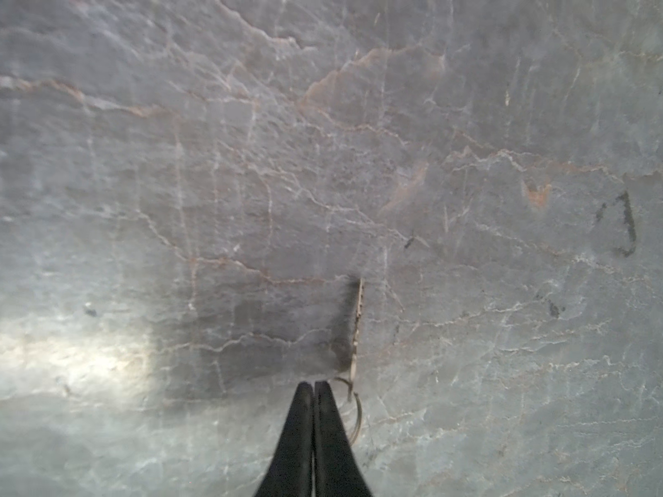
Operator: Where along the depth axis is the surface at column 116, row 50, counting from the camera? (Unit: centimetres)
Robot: It's 7.2 cm away.
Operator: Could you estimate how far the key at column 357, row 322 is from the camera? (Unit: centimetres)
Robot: Approximately 11.8 cm.
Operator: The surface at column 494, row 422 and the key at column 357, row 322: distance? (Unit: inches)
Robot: It's about 4.4 in.
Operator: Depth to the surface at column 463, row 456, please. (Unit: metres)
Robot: Approximately 0.162 m.
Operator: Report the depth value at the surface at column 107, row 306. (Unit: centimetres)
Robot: Somewhere near 8.3 cm.
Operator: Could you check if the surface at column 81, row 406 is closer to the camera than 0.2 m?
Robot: yes
